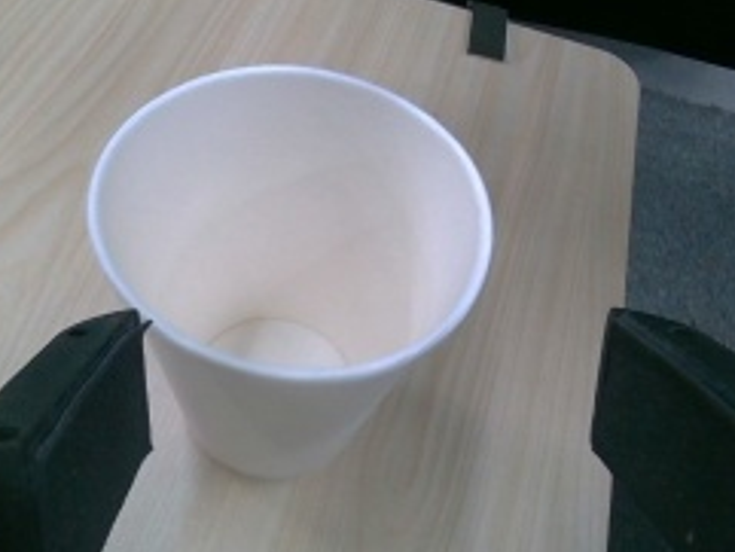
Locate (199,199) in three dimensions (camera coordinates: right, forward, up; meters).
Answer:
(-0.047, 0.184, 0.021)

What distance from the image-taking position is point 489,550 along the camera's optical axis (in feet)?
0.723

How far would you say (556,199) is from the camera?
32.1 cm

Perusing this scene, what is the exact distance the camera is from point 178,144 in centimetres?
16.5

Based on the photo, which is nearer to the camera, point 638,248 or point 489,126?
point 489,126

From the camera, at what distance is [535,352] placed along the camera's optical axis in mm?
269

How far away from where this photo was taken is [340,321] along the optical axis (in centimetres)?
23.8

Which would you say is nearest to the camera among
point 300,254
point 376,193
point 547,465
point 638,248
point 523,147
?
point 376,193

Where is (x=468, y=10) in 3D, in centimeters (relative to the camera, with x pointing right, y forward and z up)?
(5.7, 39.3, 15.2)

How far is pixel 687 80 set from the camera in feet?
4.764

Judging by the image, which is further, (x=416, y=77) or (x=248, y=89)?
(x=416, y=77)

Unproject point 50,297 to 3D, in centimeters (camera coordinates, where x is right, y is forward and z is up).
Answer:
(-12.1, 24.1, -0.8)

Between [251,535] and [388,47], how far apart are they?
26.2 cm

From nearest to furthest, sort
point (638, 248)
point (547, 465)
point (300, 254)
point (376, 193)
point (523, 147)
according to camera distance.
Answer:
point (376, 193) → point (300, 254) → point (547, 465) → point (523, 147) → point (638, 248)

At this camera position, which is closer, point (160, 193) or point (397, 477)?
point (160, 193)

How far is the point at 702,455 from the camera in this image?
8.1cm

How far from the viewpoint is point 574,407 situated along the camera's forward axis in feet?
0.847

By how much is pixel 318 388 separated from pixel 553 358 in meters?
0.160

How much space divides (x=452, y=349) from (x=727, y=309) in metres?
1.076

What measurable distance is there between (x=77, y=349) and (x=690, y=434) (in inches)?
3.01

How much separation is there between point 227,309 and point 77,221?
0.267 ft

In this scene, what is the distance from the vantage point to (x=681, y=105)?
4.825ft

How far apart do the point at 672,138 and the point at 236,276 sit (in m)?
1.376
